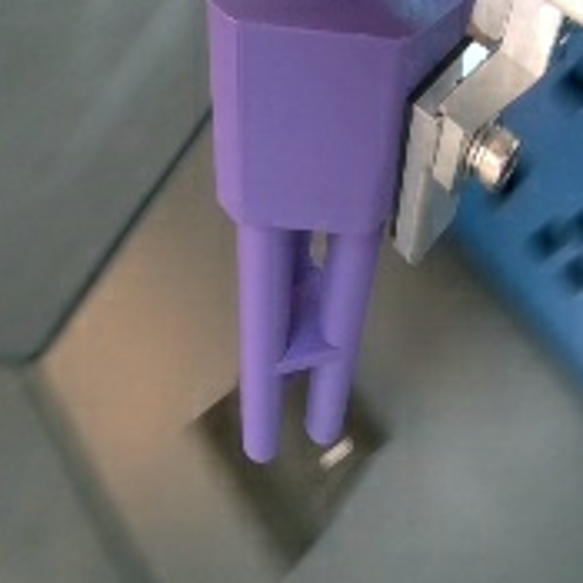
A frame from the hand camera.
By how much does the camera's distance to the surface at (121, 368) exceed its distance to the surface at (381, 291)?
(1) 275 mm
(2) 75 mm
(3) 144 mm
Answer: (2) 75 mm
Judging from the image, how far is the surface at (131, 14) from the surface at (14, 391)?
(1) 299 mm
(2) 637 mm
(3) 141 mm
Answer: (1) 299 mm
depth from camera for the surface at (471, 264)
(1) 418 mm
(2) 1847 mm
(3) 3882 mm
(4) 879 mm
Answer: (1) 418 mm
